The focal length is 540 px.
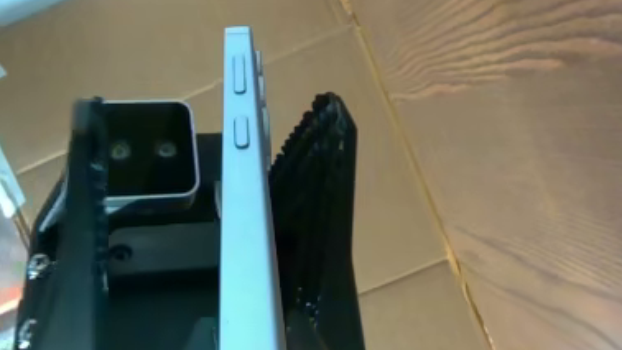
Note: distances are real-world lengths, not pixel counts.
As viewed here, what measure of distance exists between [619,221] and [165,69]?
1.973 feet

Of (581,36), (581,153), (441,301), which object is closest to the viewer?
(581,36)

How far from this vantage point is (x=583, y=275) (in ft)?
1.549

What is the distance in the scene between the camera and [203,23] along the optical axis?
773mm

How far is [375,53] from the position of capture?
77.7cm

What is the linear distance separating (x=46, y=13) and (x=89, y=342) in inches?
30.13

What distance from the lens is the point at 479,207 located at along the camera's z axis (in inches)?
25.10

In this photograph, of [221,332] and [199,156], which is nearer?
[221,332]

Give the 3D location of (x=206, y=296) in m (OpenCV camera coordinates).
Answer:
(-0.033, 0.038, 0.163)

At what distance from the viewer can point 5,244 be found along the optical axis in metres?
0.769

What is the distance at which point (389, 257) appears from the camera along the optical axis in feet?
2.740

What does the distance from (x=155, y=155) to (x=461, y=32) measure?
36.5cm

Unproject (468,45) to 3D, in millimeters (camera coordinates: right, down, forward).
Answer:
(134, -114, 485)

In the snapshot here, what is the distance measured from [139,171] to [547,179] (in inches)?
14.25

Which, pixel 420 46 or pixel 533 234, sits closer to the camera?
pixel 533 234

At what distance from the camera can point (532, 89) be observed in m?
0.418

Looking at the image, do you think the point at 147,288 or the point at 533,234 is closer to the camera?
the point at 147,288

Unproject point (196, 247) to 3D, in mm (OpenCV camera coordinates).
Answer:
(-38, 23, 171)

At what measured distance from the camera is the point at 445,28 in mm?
516

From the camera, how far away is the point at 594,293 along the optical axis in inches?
18.37

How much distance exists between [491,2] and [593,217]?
0.572ft

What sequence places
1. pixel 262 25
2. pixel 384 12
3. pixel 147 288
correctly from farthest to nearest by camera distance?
pixel 262 25, pixel 384 12, pixel 147 288

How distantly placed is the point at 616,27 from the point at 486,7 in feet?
0.433
